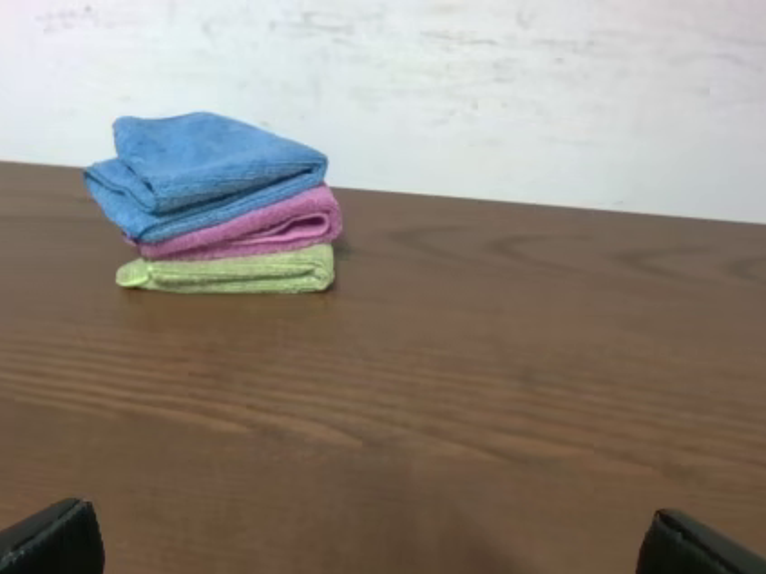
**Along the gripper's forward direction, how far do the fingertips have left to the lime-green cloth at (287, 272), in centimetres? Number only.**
33.3

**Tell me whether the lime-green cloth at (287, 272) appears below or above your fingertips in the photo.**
Above

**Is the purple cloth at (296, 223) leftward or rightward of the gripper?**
left

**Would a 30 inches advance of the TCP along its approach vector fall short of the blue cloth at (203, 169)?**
No

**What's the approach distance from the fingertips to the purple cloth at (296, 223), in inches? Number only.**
14.4

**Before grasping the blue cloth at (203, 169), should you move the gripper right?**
No

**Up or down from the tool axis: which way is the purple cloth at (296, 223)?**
down

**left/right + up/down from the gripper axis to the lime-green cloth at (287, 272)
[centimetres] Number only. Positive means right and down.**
(-5.8, 8.2)

